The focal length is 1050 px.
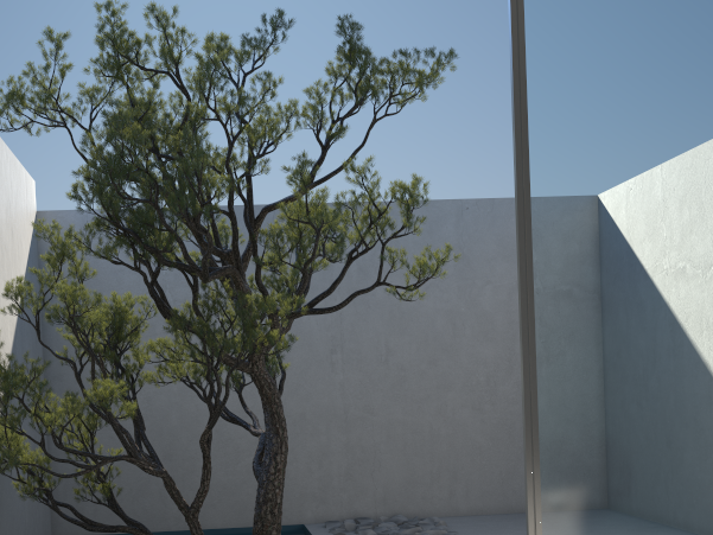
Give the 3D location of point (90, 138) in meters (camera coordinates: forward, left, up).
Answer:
(5.25, 1.32, 0.64)

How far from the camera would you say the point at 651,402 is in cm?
327

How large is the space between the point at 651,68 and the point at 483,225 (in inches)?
235

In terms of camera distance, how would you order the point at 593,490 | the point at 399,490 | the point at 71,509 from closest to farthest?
the point at 593,490 < the point at 71,509 < the point at 399,490

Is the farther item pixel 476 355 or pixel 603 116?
pixel 476 355

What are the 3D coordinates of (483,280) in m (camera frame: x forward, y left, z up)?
(9.30, -1.10, -0.12)

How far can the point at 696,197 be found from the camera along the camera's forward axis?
11.0 feet

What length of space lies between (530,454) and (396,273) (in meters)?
6.04

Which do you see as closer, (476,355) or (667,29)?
(667,29)

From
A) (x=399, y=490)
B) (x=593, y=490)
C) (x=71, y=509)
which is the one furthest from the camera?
(x=399, y=490)

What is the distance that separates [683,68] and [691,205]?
0.42m

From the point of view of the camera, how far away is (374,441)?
29.5 feet

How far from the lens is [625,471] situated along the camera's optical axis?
323 cm

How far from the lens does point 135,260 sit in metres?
5.30

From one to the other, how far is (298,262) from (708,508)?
2.54m

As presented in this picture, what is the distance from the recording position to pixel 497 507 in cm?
910

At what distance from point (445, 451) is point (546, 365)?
599 cm

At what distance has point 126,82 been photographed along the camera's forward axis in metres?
5.52

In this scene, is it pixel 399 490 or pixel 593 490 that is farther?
pixel 399 490

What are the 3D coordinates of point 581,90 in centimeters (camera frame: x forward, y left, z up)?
(334, -68, 52)

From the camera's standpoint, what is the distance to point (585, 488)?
321 cm

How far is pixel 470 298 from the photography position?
9272 millimetres

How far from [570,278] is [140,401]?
610 centimetres
